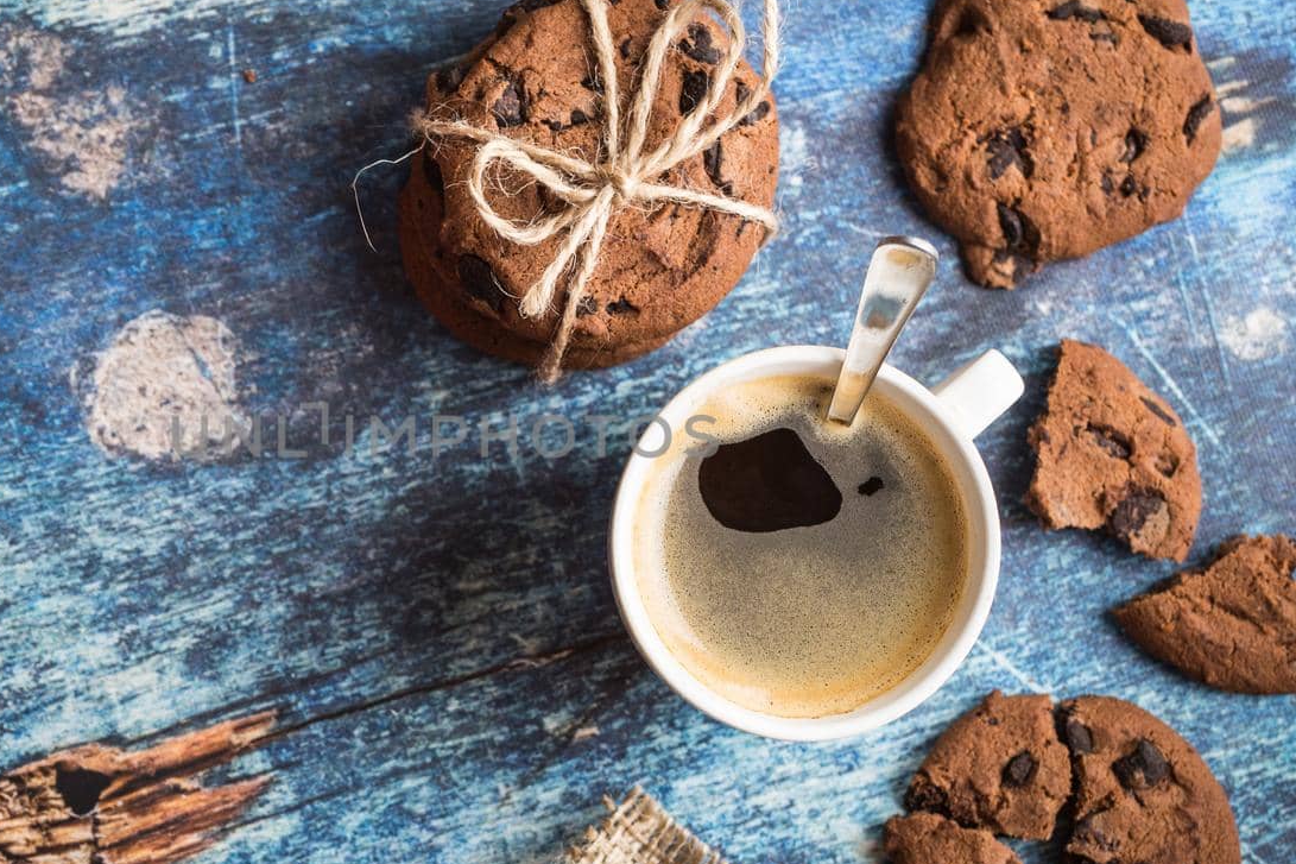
From the lens, the broken cookie piece at (1245, 623) is about 0.375 m away.
The z-distance from the camera to the metal spoon is 0.313 m.
In this image, the depth of the twine bow is roughly 0.322 m.
